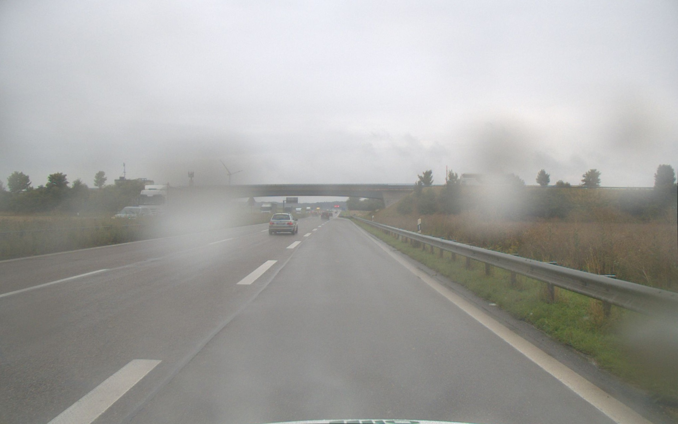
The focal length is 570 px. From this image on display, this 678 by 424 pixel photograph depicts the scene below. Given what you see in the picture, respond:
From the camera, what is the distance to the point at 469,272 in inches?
568

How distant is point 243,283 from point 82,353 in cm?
618

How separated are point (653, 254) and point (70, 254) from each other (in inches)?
698

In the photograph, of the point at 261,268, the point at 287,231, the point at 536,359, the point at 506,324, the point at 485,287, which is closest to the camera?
the point at 536,359

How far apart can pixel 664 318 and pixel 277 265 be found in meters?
11.4

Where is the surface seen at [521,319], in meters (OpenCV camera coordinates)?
(2.63, 1.57, 8.46)

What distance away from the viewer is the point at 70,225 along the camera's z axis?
2308 cm

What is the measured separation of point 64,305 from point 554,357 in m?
7.37

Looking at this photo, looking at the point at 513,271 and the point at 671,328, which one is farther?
the point at 513,271

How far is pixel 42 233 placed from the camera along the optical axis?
1973cm

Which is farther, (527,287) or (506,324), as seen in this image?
(527,287)

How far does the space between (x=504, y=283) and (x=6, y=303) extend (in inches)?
367

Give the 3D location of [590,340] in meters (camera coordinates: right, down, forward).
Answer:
(2.89, 1.48, 6.69)

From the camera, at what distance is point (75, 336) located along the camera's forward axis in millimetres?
6842

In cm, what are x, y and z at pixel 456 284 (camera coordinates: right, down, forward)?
(250, 162, 1272)

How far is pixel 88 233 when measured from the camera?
75.5ft

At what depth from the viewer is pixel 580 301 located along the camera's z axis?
9484 millimetres

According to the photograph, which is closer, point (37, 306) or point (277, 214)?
point (37, 306)

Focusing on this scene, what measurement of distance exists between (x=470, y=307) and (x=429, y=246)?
1427 centimetres

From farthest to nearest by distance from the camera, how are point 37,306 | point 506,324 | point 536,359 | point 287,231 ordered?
point 287,231
point 37,306
point 506,324
point 536,359

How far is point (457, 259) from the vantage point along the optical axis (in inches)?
688

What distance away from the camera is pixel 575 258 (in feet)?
52.7

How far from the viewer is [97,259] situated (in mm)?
17396
